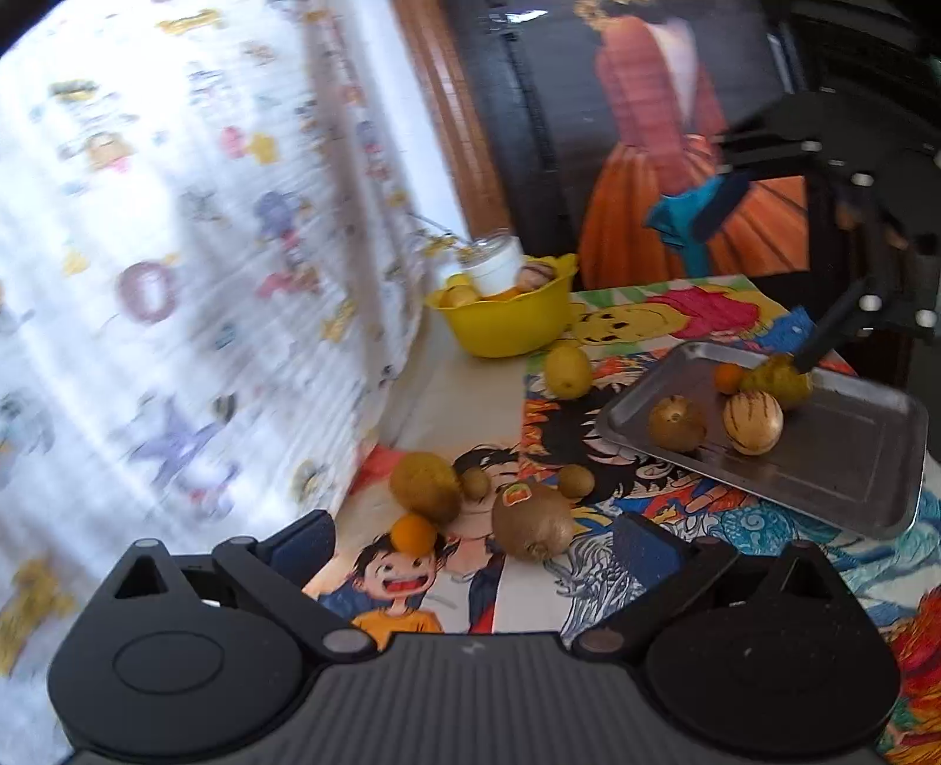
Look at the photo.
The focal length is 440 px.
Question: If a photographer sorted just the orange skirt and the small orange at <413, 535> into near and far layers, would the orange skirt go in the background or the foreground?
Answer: the background

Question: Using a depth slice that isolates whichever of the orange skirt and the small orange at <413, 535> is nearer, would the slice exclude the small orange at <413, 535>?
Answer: no

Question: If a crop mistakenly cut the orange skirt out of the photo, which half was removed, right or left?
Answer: right

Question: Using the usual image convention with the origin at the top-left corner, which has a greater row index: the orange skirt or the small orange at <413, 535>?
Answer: the small orange

